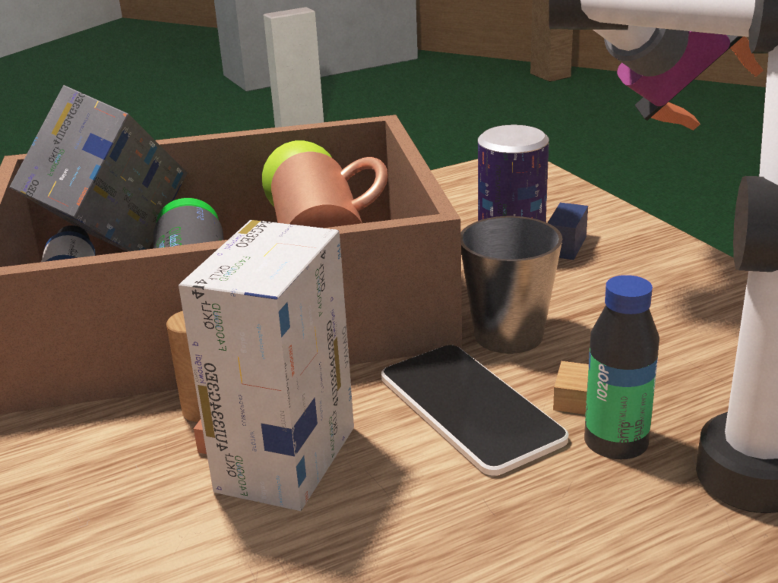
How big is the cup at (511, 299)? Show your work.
Actual span ≈ 11.6 cm
Edge pixels: (511, 216), (511, 353)
Span in pixels = 353 − 216 = 137 px
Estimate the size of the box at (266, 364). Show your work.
Actual span ≈ 19.2 cm
Edge pixels: (256, 221), (277, 506)
Span in pixels = √((277 − 256)² + (506 − 221)²) = 286 px
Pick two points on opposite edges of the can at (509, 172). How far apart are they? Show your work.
Actual span ≈ 6.4 cm
Edge pixels: (478, 172), (547, 174)
Span in pixels = √((547 − 478)² + (174 − 172)²) = 69 px
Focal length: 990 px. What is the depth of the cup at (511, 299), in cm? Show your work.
Depth = focal length × actual span ÷ span in pixels = 990 × 11.6 ÷ 137 = 83.8 cm
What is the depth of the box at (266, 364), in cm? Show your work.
Depth = focal length × actual span ÷ span in pixels = 990 × 19.2 ÷ 286 = 66.5 cm
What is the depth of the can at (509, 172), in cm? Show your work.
Depth = focal length × actual span ÷ span in pixels = 990 × 6.4 ÷ 69 = 91.8 cm
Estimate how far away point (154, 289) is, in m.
0.752
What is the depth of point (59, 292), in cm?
73.8
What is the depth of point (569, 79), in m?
3.493
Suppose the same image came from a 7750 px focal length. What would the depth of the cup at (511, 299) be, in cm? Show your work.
Depth = focal length × actual span ÷ span in pixels = 7750 × 11.6 ÷ 137 = 656.2 cm
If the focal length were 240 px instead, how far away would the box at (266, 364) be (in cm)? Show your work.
Depth = focal length × actual span ÷ span in pixels = 240 × 19.2 ÷ 286 = 16.1 cm
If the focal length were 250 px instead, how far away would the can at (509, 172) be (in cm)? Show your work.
Depth = focal length × actual span ÷ span in pixels = 250 × 6.4 ÷ 69 = 23.2 cm
